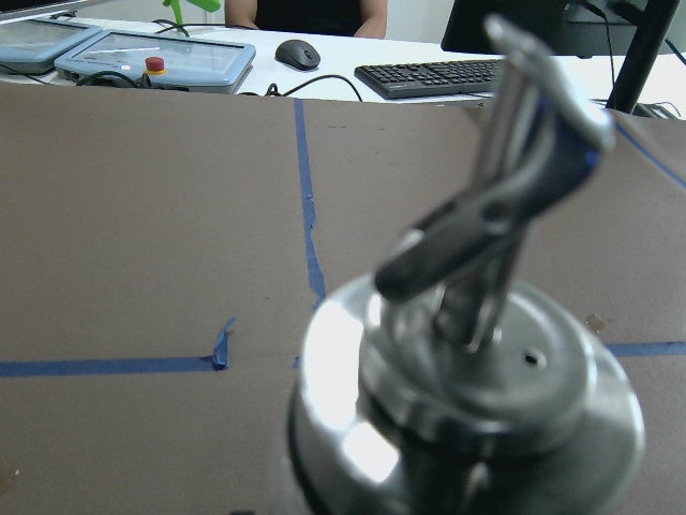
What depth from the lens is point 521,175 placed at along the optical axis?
11.7cm

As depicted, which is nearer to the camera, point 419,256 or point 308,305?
point 419,256

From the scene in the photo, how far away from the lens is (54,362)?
26.6 cm

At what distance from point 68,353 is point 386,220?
9.67 inches

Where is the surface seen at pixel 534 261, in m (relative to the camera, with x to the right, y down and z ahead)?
(0.148, 0.004, 0.385)

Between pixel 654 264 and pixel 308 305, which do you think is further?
pixel 654 264

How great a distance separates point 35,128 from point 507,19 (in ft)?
1.970

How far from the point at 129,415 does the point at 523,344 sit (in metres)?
0.196

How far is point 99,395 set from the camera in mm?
252

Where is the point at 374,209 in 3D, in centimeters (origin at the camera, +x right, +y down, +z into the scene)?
(2.6, -3.9, 42.0)

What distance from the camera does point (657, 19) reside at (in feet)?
2.215

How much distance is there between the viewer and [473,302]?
0.135m

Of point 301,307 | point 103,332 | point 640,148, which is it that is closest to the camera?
point 103,332

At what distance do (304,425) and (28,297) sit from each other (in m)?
0.242

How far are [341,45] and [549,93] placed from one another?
3.714ft

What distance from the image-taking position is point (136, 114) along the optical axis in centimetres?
51.7

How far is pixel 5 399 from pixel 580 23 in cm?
82.5

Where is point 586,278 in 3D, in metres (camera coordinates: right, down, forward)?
(0.183, 0.017, 0.375)

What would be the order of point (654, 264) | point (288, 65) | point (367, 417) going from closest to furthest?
point (367, 417), point (654, 264), point (288, 65)

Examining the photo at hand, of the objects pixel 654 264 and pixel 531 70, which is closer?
pixel 531 70

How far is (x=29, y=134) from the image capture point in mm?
460

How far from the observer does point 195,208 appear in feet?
1.292

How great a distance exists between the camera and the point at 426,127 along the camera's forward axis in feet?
1.875
